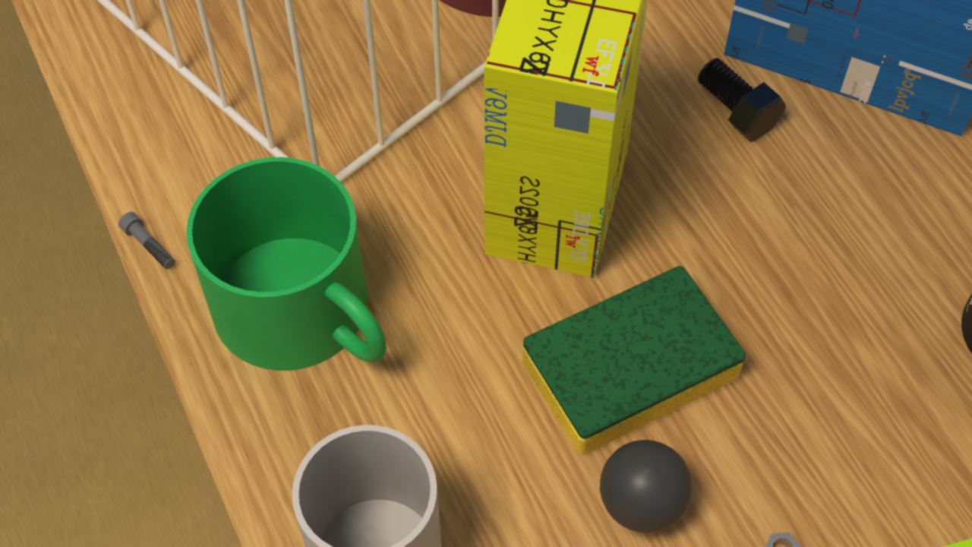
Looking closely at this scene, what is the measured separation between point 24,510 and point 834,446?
40.83 inches

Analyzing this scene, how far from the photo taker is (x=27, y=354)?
161.4 centimetres

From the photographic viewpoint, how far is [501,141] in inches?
28.40

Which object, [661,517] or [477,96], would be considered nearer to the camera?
[661,517]

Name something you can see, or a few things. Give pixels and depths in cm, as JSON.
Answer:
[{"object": "mug", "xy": [278, 250], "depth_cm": 81.4}, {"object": "ball", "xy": [645, 486], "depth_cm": 69.0}]

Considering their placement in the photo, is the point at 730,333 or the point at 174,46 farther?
the point at 174,46

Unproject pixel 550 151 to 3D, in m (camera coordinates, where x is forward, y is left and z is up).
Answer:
(0.718, -0.033, 0.063)

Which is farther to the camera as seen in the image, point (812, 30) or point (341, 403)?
point (812, 30)

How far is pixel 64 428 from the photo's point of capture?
5.129 ft

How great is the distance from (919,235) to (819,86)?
0.397 ft

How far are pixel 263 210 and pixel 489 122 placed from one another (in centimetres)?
15.5

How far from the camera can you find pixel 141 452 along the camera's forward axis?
154.7 cm

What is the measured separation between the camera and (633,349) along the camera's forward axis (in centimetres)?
75.3

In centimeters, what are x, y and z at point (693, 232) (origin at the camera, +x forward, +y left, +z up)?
(82.5, -12.3, 2.4)

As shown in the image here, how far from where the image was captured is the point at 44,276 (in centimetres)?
167.1

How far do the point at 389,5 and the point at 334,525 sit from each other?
0.366 metres

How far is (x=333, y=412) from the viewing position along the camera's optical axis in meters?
0.762

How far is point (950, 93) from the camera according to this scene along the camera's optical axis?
2.746 feet
